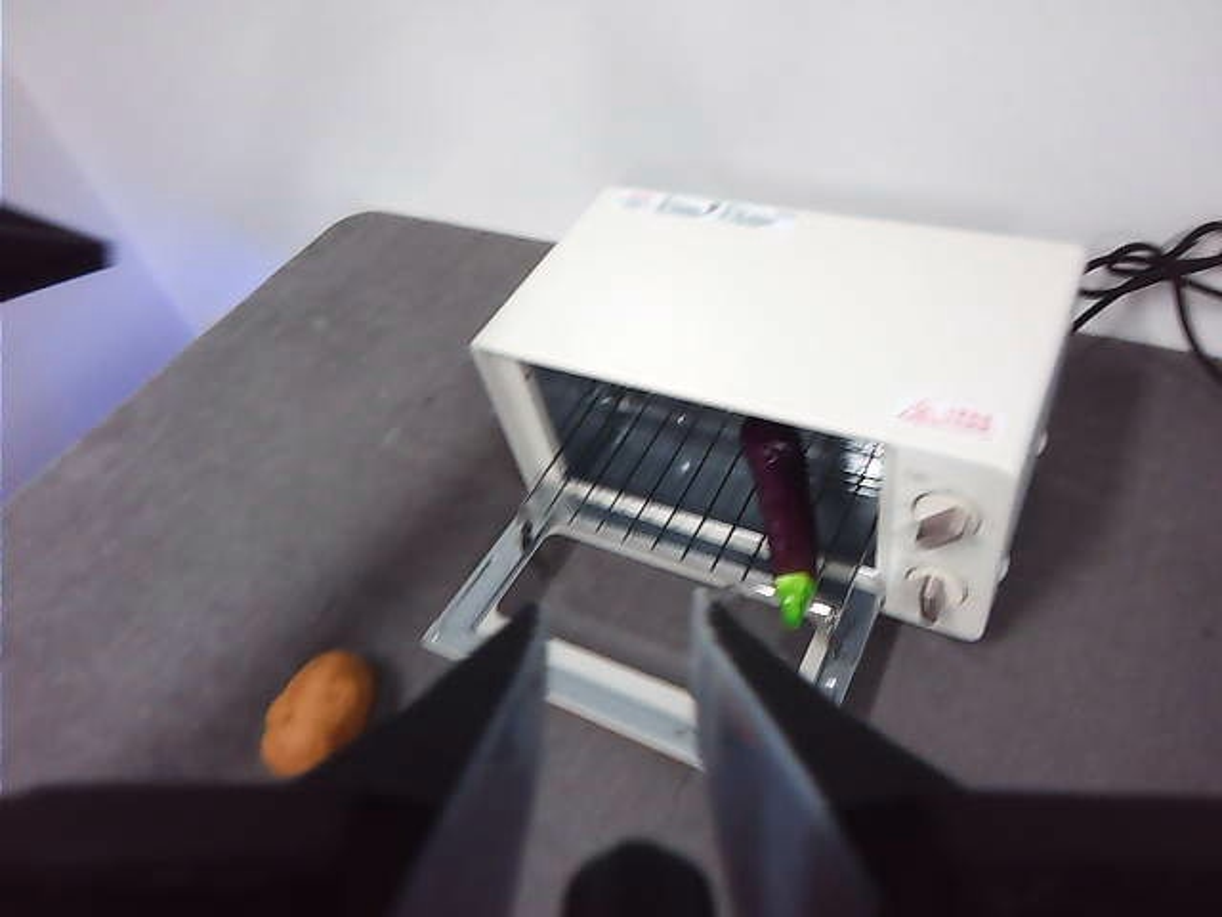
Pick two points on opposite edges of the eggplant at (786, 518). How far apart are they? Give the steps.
Real span ≈ 3.2 cm
Edges: (764, 524), (812, 513)
Span in pixels = √((812 − 764)² + (524 − 513)²) = 49 px
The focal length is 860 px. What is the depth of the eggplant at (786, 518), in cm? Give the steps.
Distance from the camera = focal length × real span ÷ span in pixels = 860 × 3.2 ÷ 49 = 56.2 cm
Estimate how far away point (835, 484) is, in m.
0.667
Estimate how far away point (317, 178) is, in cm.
115.8
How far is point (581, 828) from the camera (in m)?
0.565
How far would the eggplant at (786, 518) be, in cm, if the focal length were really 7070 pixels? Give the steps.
Distance from the camera = focal length × real span ÷ span in pixels = 7070 × 3.2 ÷ 49 = 461.7 cm
